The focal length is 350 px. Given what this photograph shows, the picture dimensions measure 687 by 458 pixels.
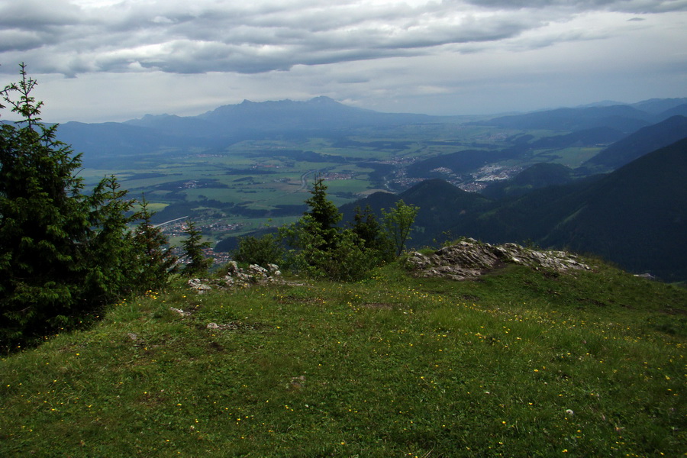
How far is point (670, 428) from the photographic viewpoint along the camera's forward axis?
8.41 metres

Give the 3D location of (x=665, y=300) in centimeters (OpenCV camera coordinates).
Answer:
(2214, 491, 2425)

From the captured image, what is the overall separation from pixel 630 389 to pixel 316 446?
9060mm

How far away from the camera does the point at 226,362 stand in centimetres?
1165

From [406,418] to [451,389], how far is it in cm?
183

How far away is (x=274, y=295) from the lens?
1798cm

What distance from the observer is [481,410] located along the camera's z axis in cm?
931

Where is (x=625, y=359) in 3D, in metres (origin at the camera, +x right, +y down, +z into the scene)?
(9.66, 4.46, 12.07)

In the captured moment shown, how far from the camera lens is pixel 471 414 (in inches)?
363

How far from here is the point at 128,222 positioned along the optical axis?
16.8 meters

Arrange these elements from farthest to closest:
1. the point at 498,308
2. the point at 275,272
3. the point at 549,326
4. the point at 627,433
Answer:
the point at 275,272 > the point at 498,308 > the point at 549,326 > the point at 627,433

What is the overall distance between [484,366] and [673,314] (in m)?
19.2

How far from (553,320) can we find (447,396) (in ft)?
31.6

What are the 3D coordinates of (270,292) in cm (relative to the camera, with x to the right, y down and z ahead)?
(-379, 332, 1833)

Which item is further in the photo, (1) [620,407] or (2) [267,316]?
(2) [267,316]

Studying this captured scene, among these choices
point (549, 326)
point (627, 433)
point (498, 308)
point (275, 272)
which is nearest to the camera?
point (627, 433)

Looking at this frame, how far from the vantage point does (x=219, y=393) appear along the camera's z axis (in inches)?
405

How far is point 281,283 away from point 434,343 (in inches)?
413

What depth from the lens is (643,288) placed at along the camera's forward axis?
84.1ft

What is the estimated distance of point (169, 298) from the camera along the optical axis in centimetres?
1597

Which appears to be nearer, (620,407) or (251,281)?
(620,407)

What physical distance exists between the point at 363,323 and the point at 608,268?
25798 mm

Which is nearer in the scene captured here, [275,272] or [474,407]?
[474,407]
